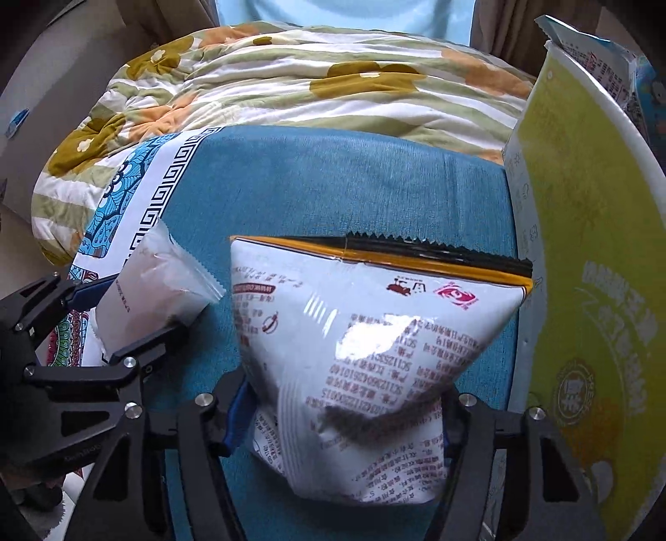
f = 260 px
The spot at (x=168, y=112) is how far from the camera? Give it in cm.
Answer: approximately 53.4cm
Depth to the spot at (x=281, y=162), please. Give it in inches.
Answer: approximately 6.9in
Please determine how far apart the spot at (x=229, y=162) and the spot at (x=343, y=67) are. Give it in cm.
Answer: approximately 55.2cm
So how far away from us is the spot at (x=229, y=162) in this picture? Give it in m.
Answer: approximately 0.180m
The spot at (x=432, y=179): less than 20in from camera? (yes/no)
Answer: yes
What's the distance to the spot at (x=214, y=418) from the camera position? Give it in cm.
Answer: approximately 7.0cm
